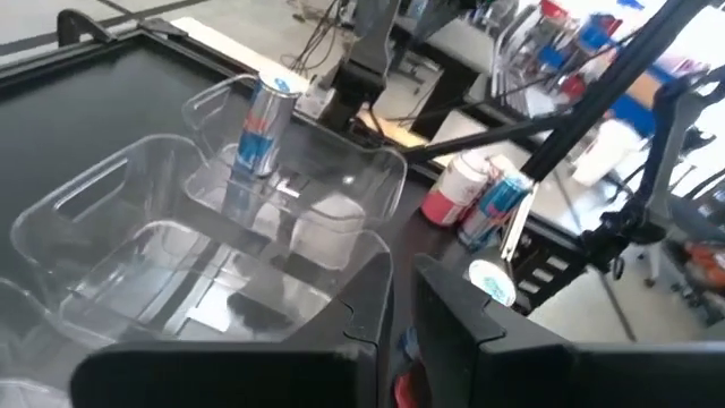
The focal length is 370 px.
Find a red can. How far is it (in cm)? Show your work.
Position in the image: (467, 176)
Endpoints: (428, 219), (484, 157)
Span in pixels = √((484 - 428)² + (219 - 157)²) = 84 px
Actual span ≈ 13.1 cm
Depth = focal length × actual span / span in pixels = 370 × 13.1 / 84 = 57.7 cm
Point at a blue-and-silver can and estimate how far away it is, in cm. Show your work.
Position in the image: (502, 198)
Endpoints: (465, 245), (521, 174)
Span in pixels = √((521 - 465)² + (245 - 174)²) = 90 px
Actual span ≈ 14.3 cm
Depth = focal length × actual span / span in pixels = 370 × 14.3 / 90 = 58.8 cm
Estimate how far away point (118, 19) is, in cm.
241.8
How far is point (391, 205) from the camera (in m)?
0.420
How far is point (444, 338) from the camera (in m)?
0.074
